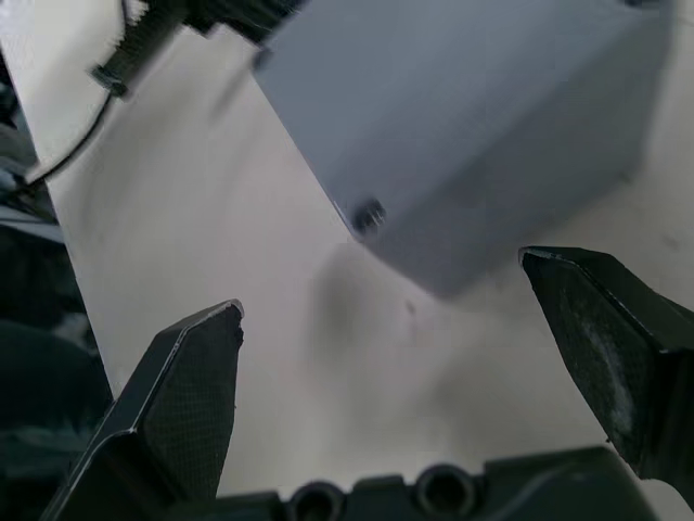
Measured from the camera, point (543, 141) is 7.8cm away.
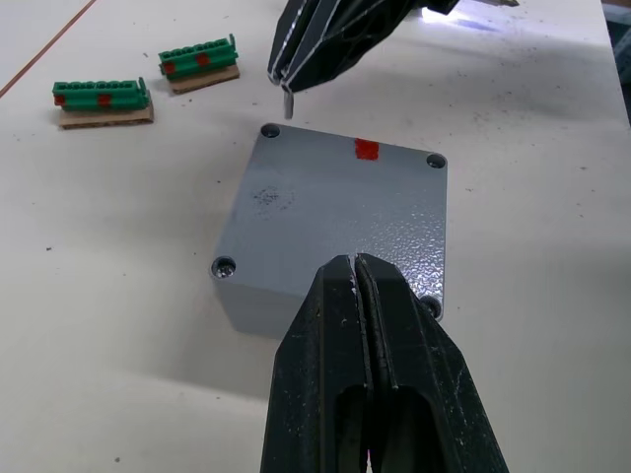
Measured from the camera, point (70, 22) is 27.2cm away.
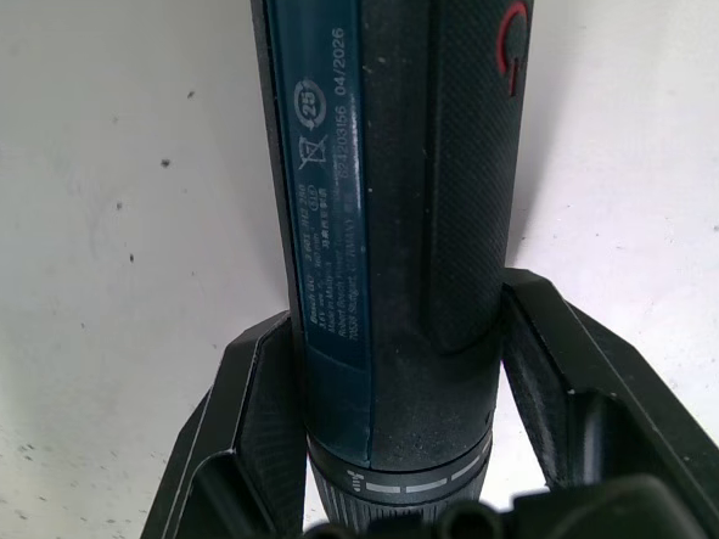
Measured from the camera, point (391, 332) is 7.3cm away.
